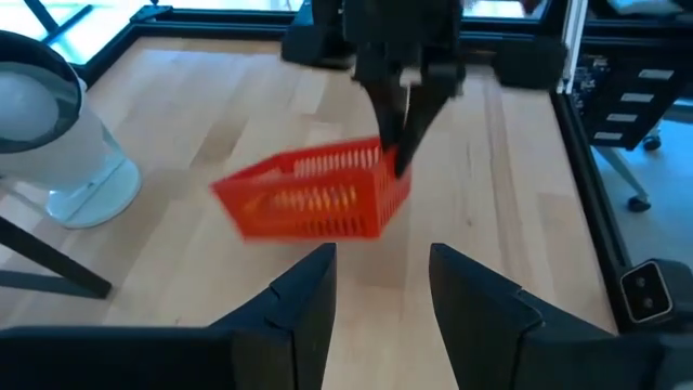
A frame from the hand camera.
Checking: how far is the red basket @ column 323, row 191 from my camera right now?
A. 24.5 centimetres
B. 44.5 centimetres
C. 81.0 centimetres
A
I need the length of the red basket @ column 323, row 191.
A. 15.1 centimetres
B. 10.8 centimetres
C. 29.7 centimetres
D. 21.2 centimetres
A
